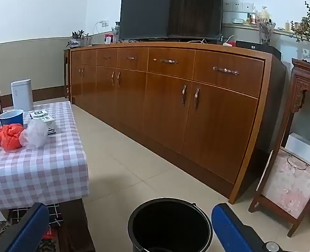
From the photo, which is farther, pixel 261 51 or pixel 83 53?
pixel 83 53

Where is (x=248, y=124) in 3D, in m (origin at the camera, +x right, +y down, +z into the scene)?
(0.439, -0.017, 0.836)

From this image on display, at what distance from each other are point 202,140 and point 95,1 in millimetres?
2645

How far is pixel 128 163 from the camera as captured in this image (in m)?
1.227

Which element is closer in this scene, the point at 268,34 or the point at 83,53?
the point at 268,34

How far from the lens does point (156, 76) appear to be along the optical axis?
1.232 metres

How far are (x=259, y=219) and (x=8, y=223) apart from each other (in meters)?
1.146

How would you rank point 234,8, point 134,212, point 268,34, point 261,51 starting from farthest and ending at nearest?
1. point 234,8
2. point 268,34
3. point 261,51
4. point 134,212

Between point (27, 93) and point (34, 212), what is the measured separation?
72.8cm

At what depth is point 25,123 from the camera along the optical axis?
0.535m

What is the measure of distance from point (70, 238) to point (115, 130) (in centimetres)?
129.3

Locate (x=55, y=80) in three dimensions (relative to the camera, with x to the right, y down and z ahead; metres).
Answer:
(-1.513, -0.754, 2.686)

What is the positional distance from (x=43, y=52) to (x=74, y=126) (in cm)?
258.5

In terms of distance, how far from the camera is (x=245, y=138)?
0.858m

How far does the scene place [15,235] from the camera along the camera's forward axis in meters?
0.060

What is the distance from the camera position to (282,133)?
0.726 meters

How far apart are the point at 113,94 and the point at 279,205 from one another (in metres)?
1.481

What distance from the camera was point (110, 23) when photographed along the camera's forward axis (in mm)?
2236

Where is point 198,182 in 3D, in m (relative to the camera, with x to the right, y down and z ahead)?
(0.268, 0.327, 1.107)

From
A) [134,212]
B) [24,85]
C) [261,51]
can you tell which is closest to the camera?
[134,212]

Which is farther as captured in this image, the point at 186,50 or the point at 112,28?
the point at 112,28

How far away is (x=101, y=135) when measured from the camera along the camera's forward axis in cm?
158.5

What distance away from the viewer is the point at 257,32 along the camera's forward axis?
41.31 inches
